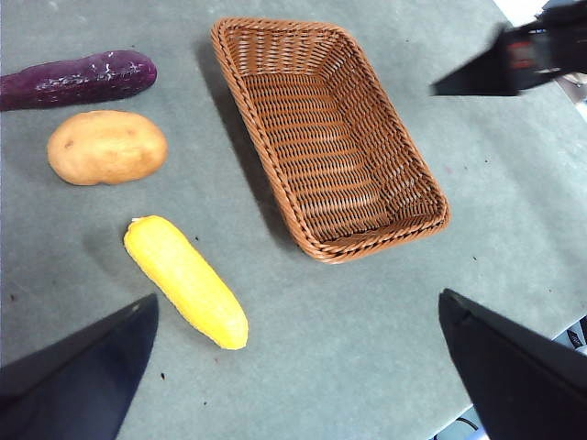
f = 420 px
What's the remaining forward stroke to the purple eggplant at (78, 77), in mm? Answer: 291 millimeters
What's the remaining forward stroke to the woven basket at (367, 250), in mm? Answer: 234 millimeters
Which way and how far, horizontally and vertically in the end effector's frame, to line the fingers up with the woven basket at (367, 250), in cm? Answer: right: 6.1 centimeters, down: 8.8 centimeters
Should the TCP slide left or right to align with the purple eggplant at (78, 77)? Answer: left
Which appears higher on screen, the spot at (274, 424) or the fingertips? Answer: the fingertips
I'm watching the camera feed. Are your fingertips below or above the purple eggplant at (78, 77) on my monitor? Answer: below
